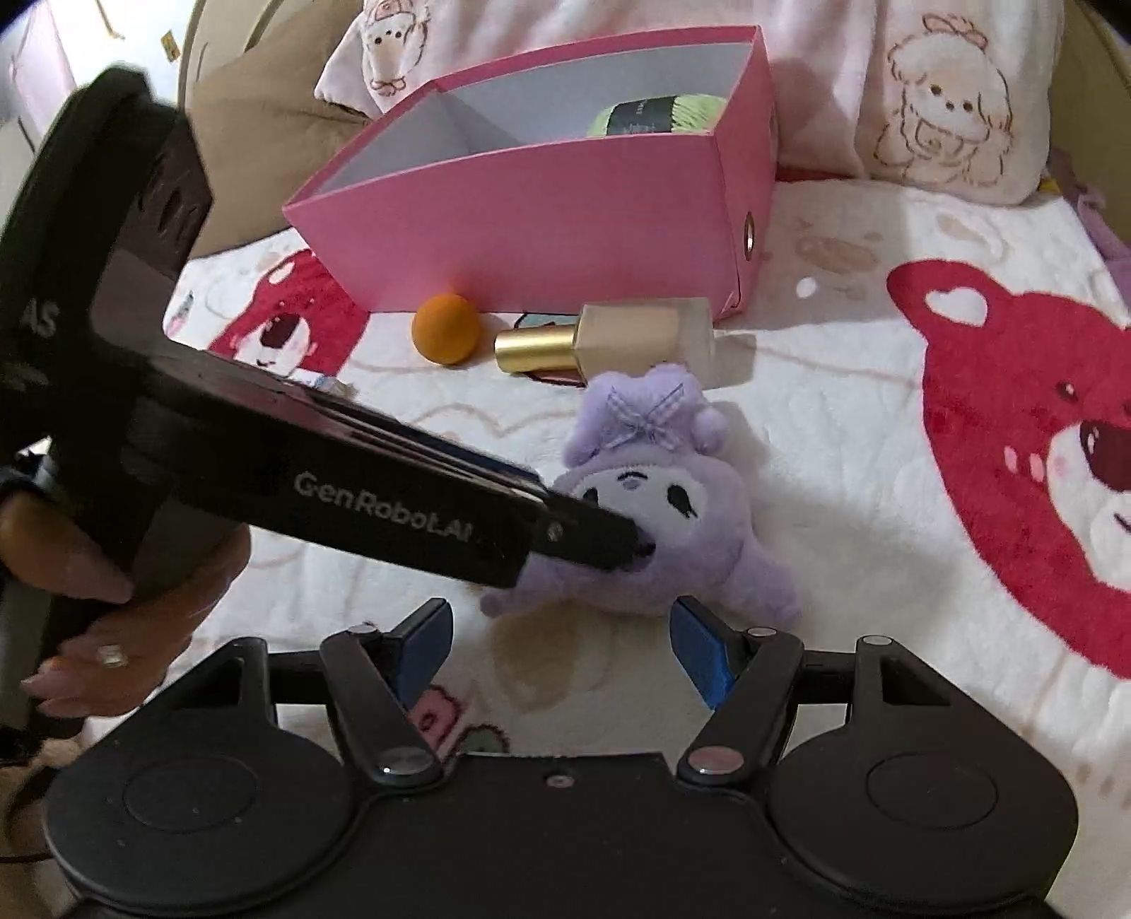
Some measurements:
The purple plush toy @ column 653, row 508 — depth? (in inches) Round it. I'd estimate 7 inches.
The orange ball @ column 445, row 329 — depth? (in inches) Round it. I'd estimate 11 inches.
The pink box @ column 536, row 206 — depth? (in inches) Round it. I'd estimate 9 inches.
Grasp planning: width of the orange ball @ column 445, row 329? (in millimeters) 43 millimeters, roughly.
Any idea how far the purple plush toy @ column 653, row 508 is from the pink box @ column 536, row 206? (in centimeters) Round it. About 16 centimeters.
